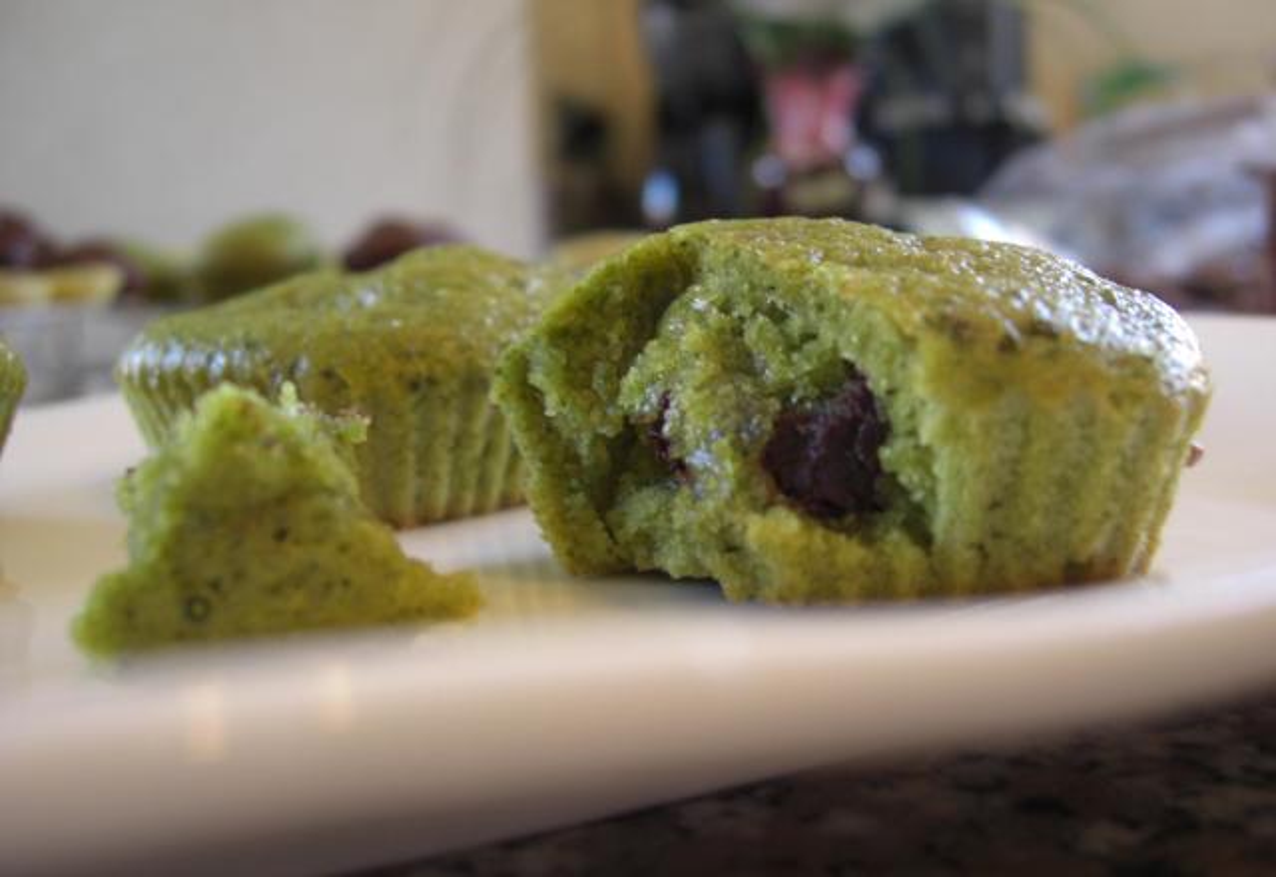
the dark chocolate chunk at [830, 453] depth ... 8.5 inches
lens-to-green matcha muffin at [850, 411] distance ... 8.4 inches
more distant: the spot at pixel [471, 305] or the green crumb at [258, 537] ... The spot at pixel [471, 305]
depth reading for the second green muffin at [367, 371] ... 10.8 inches
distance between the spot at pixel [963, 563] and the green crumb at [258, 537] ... 2.7 inches
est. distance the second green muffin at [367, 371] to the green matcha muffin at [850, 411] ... 3.2 inches
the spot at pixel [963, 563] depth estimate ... 8.4 inches
